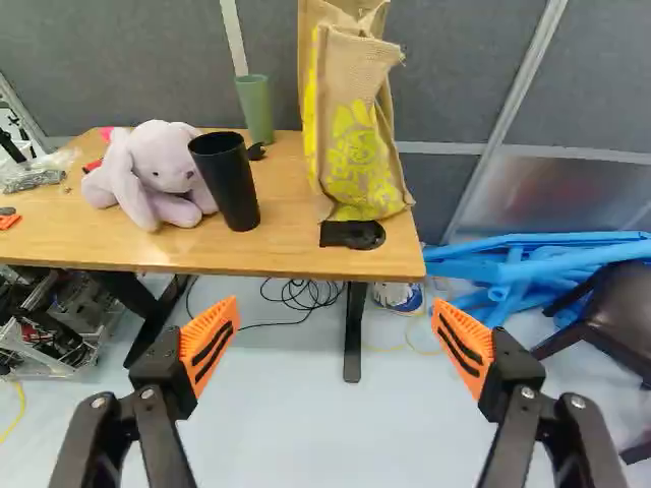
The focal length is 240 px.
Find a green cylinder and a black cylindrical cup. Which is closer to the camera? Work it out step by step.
Green cylinder: at (251, 86), depth ≈ 62.9 cm
Black cylindrical cup: at (236, 200), depth ≈ 42.2 cm
Compare the depths: 42.2 < 62.9
Answer: black cylindrical cup
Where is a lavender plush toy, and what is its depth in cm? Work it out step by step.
Pixel: (148, 173)
Opposite edges: (134, 129), (155, 229)
Size in pixels = √((155 − 134)² + (229 − 129)²) = 102 px
Physical size ≈ 17.1 cm
Depth = focal length × physical size / size in pixels = 240 × 17.1 / 102 = 40.2 cm
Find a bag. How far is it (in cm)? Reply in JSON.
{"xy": [356, 178], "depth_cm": 41.8}
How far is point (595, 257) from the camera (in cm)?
77.5
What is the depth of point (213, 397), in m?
0.893
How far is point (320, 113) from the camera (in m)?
0.357
